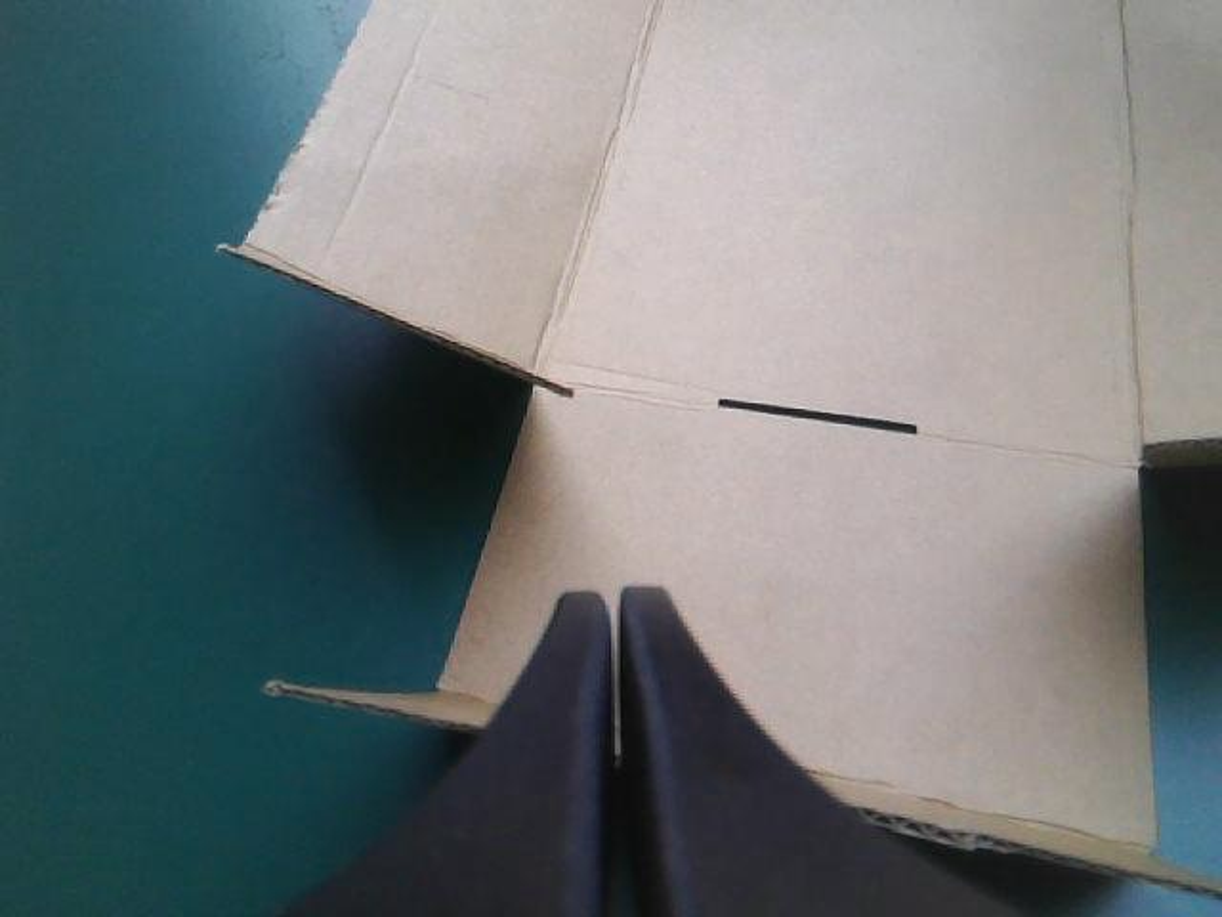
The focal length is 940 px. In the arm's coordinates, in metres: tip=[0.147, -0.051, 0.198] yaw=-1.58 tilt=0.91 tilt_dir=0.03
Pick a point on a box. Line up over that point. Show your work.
Box: pixel (846, 277)
Spot straight below the gripper: (644, 819)
Gap right in the picture ≈ 0.074 m
Gap up in the picture ≈ 0.159 m
Picture right, in the arm's axes = (cos(yaw), sin(yaw)) = (cos(-1.58), sin(-1.58)) = (-0.009, -1.000)
Picture up, in the arm's axes = (-sin(yaw), cos(yaw)) = (1.000, -0.009)
Move = gap right × picture right + gap up × picture up = 0.074 × (-0.009, -1.000) + 0.159 × (1.000, -0.009) = (0.158, -0.075) m
New position = tip + move = (0.147, -0.051) + (0.158, -0.075) = (0.305, -0.126) m
Distance to move = √(0.158² + (-0.075)²) = 0.175 m
Lined up before the move (within 0.02 m)? 0.175 ≥ 0.02, so no
